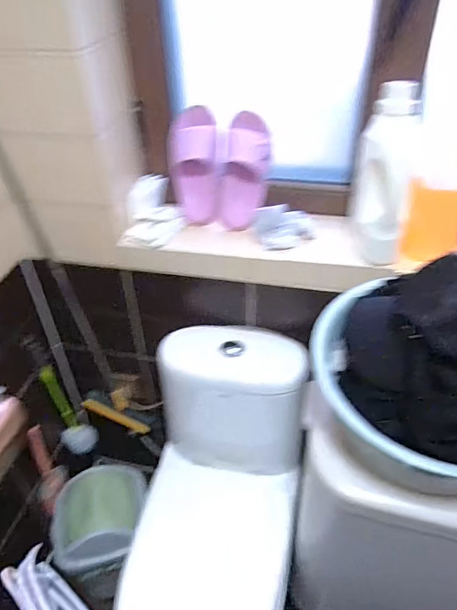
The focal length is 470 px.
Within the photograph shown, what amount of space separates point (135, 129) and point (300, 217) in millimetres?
423

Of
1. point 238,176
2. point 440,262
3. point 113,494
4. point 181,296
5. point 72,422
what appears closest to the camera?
point 440,262

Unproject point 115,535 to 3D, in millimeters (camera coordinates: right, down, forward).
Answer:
(-294, 603, 1228)

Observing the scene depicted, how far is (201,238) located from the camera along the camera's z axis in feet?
3.517

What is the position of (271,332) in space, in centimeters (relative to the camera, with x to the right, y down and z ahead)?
(9.9, 6.4, 108.4)

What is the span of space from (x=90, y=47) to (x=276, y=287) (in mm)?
600

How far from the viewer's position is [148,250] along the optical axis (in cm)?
104.7

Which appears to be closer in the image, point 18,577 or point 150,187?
point 18,577

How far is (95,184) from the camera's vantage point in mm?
983

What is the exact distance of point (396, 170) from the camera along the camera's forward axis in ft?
2.884

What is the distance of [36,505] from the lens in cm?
130.0

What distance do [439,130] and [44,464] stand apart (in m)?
1.416

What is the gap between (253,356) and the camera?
1.077m

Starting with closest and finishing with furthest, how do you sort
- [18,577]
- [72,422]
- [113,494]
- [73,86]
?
[18,577]
[73,86]
[113,494]
[72,422]

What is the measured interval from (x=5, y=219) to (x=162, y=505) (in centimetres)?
77.6

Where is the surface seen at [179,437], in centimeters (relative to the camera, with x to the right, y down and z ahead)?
(-12.4, 33.9, 120.1)

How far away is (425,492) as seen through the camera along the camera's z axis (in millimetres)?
760

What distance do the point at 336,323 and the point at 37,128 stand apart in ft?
2.248

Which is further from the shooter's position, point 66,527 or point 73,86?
point 66,527

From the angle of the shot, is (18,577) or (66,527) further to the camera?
(66,527)

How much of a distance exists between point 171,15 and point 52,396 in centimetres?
101.7

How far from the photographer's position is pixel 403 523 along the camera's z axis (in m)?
0.779

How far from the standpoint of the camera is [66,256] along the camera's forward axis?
1.081 m
